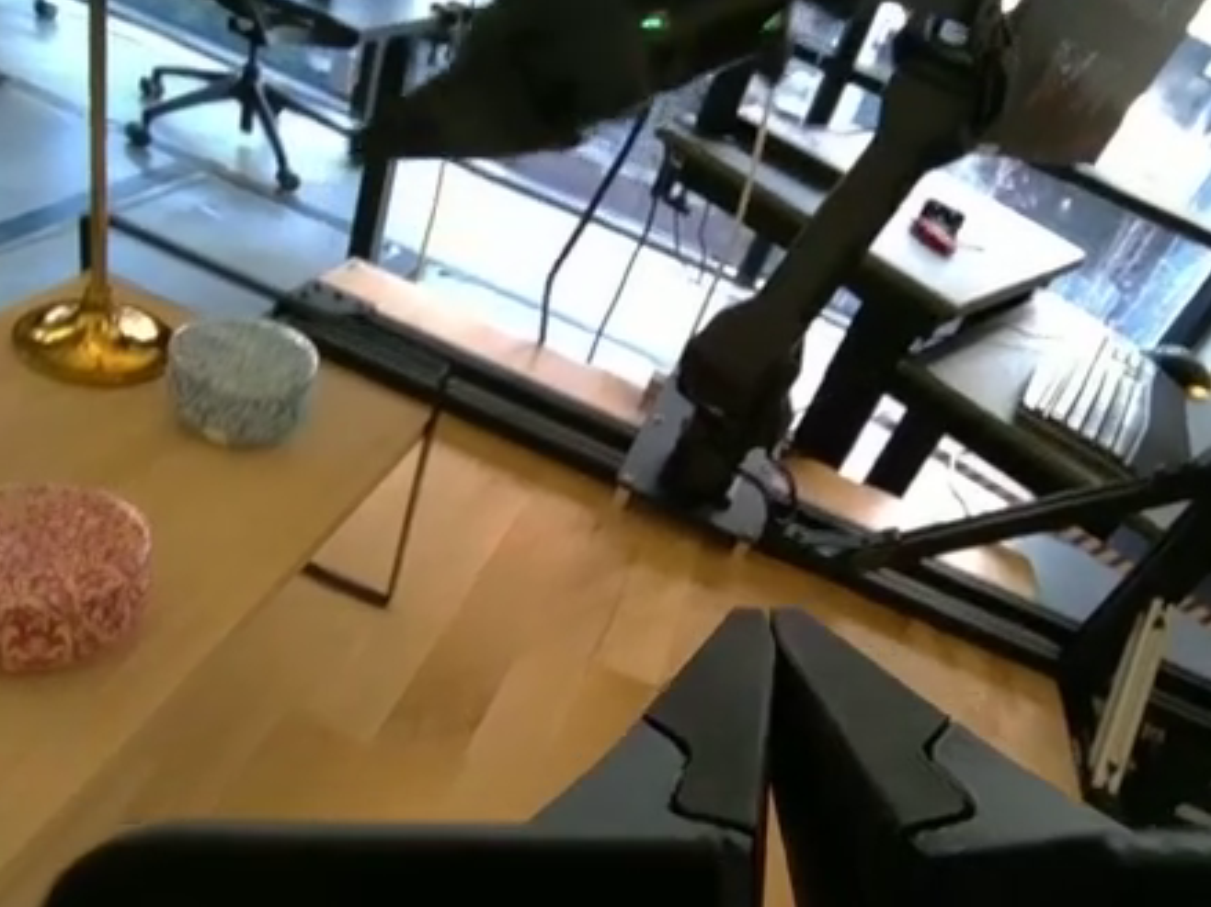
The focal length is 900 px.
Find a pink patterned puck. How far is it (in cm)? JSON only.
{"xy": [37, 549], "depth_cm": 27.9}
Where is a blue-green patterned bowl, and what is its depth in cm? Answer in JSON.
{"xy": [244, 362], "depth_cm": 39.7}
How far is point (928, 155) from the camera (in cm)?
62.2
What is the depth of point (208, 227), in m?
2.362
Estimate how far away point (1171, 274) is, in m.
3.304
